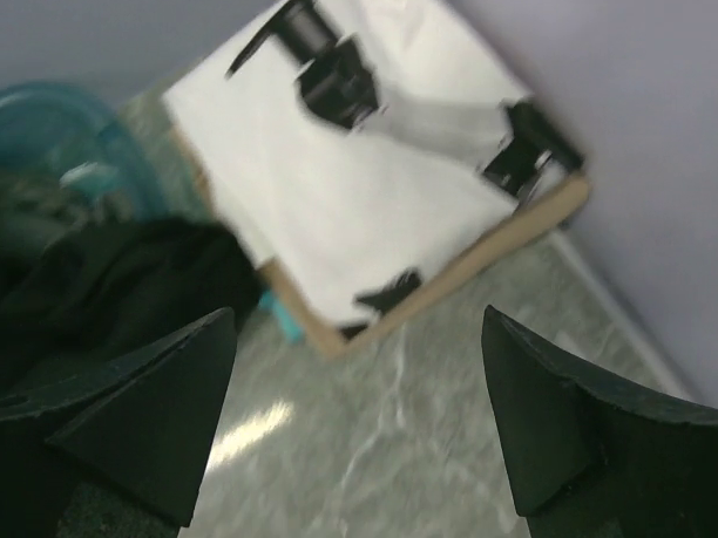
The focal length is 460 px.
Input: Tell me the distance between the spot at x=363, y=90 and the spot at x=86, y=197. Give it in metres.
Output: 0.243 m
Input: Depth estimate for the spot at x=141, y=84, please. Give it in metres.
Output: 0.435 m
Input: Camera-wise, the spot at x=96, y=436 or the spot at x=455, y=369, which is closer?
Output: the spot at x=96, y=436
Input: Which is nearest the camera out of the spot at x=363, y=90 and the spot at x=251, y=379?
Output: the spot at x=363, y=90
Input: What's the as-the-crow-flies distance from the spot at x=96, y=436 to the spot at x=251, y=379? Give it in metres.
Output: 0.311 m
Input: Please report the distance between the lens and the spot at x=86, y=197. Give it in metres.
Output: 0.381 m
Input: What's the range from the camera to the spot at x=324, y=419? Give it in metres.
Output: 0.366 m
